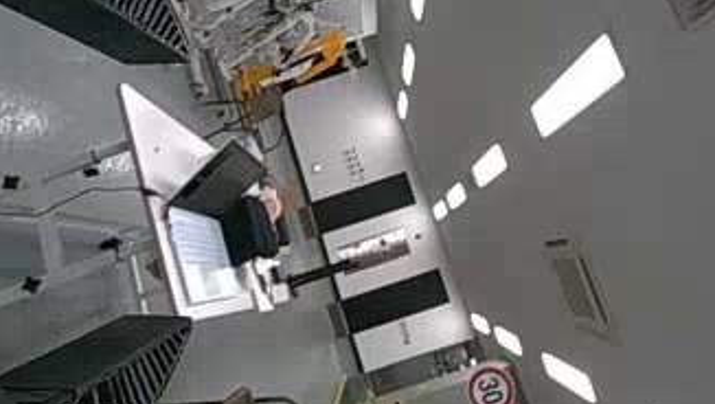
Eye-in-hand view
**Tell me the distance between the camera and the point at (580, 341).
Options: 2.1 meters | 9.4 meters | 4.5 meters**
4.5 meters

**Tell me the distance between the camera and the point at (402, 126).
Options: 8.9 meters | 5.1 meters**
8.9 meters

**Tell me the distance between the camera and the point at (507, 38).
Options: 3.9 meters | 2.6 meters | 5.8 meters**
3.9 meters

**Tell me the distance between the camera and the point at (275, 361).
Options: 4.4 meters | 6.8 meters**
4.4 meters

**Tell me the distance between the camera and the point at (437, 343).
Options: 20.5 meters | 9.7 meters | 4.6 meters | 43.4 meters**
9.7 meters

